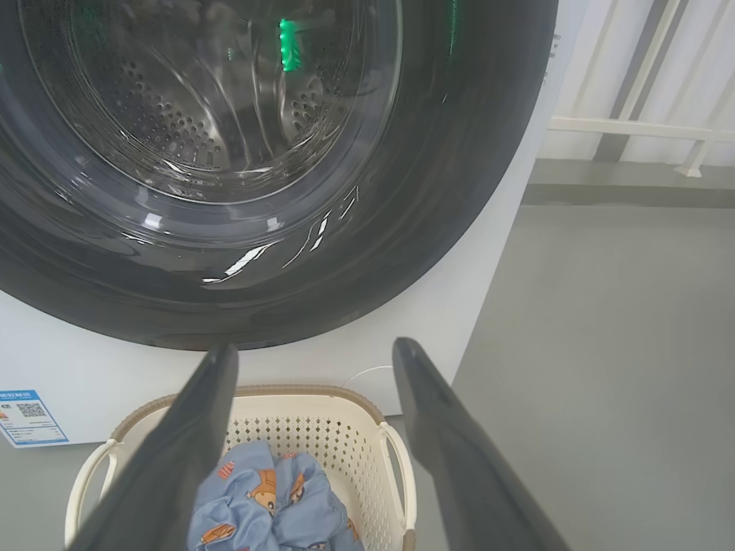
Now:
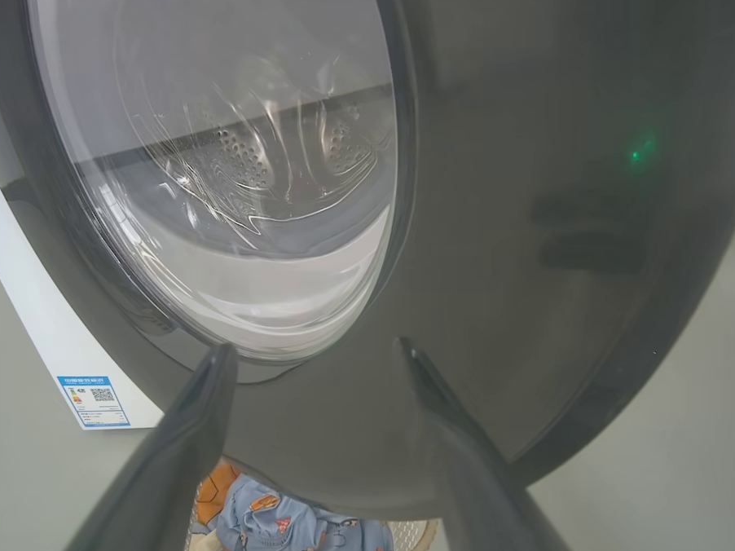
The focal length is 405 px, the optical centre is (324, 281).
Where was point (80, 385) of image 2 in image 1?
[3, 400]
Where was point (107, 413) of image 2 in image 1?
[40, 429]
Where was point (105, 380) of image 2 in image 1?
[32, 394]
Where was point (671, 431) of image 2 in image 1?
[646, 420]
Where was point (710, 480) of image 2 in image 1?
[687, 470]
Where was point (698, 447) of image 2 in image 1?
[674, 435]
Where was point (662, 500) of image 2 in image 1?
[641, 495]
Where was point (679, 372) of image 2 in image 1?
[652, 357]
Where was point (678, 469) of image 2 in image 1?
[655, 460]
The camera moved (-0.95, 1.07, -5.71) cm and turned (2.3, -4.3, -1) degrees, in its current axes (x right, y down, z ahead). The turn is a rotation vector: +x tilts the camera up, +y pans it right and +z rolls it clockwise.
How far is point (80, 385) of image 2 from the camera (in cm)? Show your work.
Match in image 1: (3, 400)
Lens distortion: too large to triangulate
Depth ~ 51.7 cm
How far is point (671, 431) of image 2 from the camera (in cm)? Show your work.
Match in image 1: (646, 420)
Lens distortion: too large to triangulate
Depth ~ 60.6 cm
